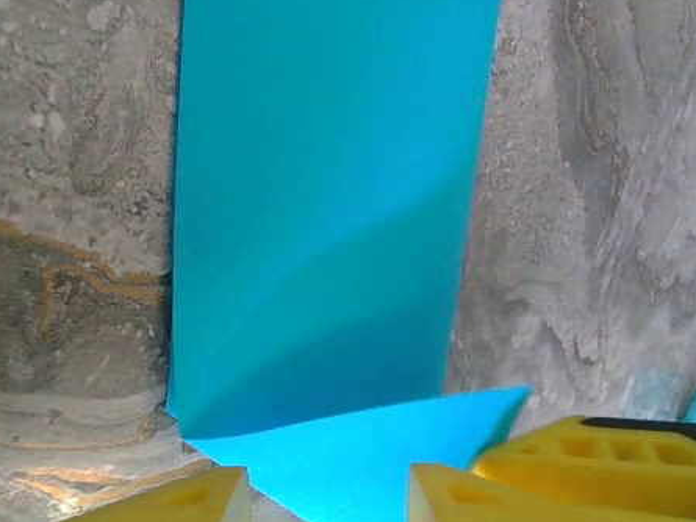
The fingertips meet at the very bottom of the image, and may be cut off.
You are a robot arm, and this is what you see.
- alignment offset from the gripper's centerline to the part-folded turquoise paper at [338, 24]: 2 millimetres to the right; 62 millimetres up
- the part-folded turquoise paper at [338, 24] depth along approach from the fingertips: 70 millimetres
